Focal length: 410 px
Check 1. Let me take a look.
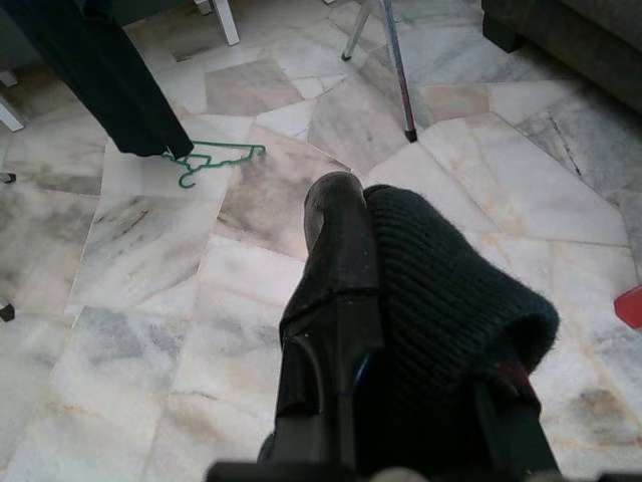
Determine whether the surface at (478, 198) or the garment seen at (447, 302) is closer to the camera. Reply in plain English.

Comparing how far the surface at (478, 198) and the garment seen at (447, 302) are from the camera, the nearer is the garment seen at (447, 302).

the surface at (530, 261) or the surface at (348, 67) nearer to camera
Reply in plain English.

Of the surface at (530, 261) and the surface at (348, 67), the camera is closer to the surface at (530, 261).

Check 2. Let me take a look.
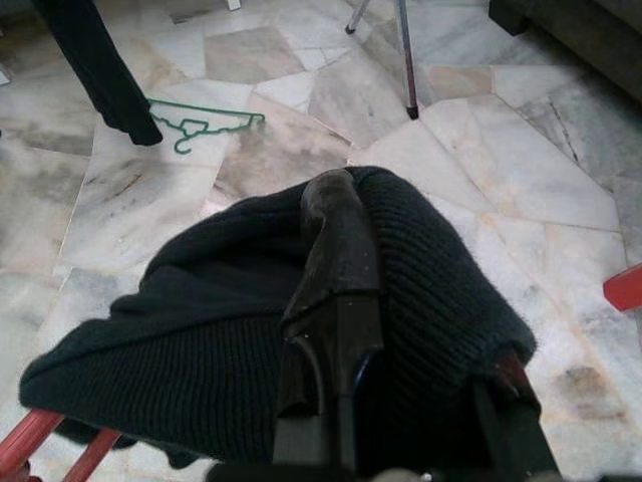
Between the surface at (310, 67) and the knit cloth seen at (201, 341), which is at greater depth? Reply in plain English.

Depth comparison of the surface at (310, 67) and the knit cloth seen at (201, 341): the farther is the surface at (310, 67).

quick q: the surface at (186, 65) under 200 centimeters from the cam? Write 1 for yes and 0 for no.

1

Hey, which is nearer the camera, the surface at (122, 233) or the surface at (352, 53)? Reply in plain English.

Looking at the surface at (122, 233) and the surface at (352, 53), the camera sits closer to the surface at (122, 233).

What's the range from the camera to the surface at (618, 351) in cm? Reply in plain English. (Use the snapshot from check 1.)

Looking through the camera, the surface at (618, 351) is about 78.1 centimeters away.

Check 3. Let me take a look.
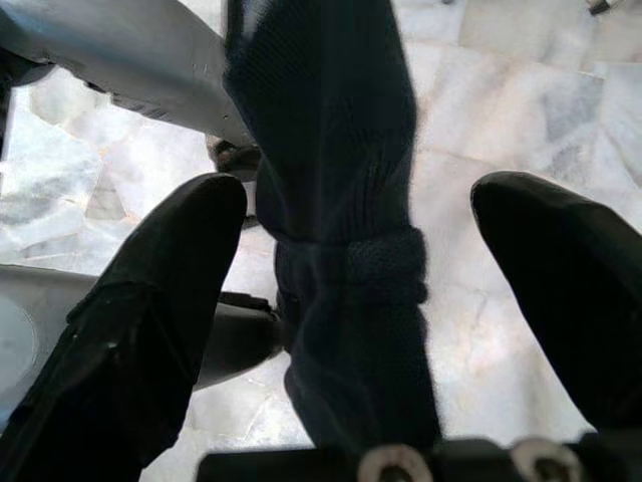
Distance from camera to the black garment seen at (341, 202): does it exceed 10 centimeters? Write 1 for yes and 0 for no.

0

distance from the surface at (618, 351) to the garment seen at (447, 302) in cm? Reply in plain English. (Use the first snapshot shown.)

Going straight from the surface at (618, 351) to the garment seen at (447, 302) covers 93.6 centimeters.

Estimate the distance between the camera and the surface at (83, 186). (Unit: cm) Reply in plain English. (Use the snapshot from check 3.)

The surface at (83, 186) has a depth from the camera of 90.1 centimeters.

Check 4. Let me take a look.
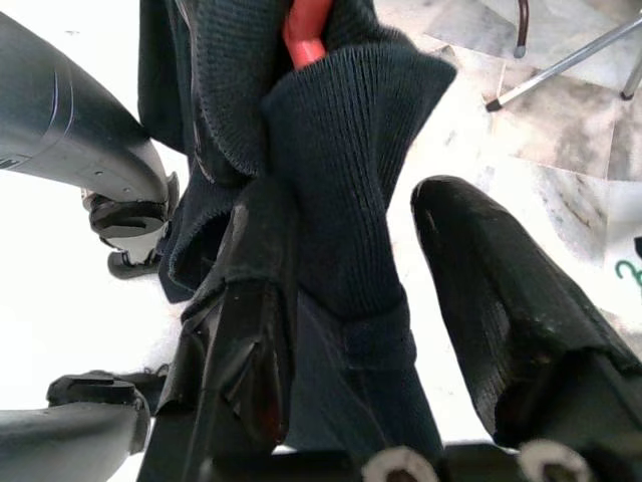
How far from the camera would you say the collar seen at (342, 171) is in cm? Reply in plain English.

The collar seen at (342, 171) lies at roughly 8.1 centimeters from the camera.

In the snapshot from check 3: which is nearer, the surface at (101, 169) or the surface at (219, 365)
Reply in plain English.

Checking the surface at (101, 169) against the surface at (219, 365), the one with less depth is the surface at (219, 365).

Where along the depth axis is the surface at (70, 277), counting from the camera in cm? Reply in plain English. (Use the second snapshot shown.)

The surface at (70, 277) sits 83.9 centimeters from the camera.

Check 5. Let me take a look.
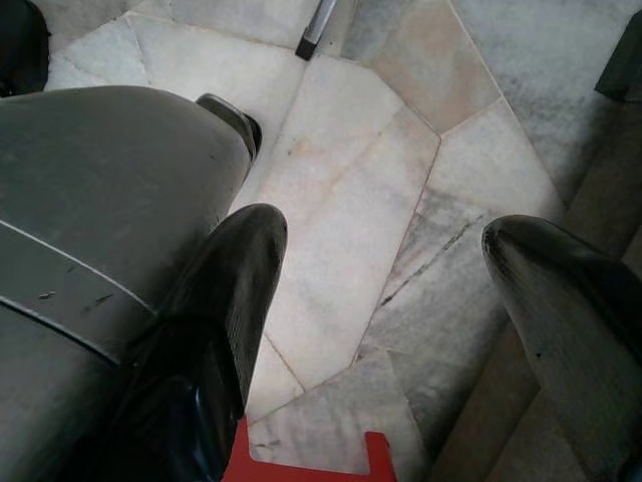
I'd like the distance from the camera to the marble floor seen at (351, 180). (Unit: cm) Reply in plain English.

The range from the camera to the marble floor seen at (351, 180) is 58.3 centimeters.

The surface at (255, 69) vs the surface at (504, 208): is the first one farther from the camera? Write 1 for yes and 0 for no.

0

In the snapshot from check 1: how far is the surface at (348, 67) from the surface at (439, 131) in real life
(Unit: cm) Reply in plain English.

Between the surface at (439, 131) and the surface at (348, 67), the distance is 35.2 centimeters.

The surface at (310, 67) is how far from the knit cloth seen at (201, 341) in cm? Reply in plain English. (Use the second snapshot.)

From the knit cloth seen at (201, 341) to the surface at (310, 67) it is 113.3 centimeters.

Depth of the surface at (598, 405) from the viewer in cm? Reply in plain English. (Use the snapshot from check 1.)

The camera is separated from the surface at (598, 405) by 73.8 centimeters.

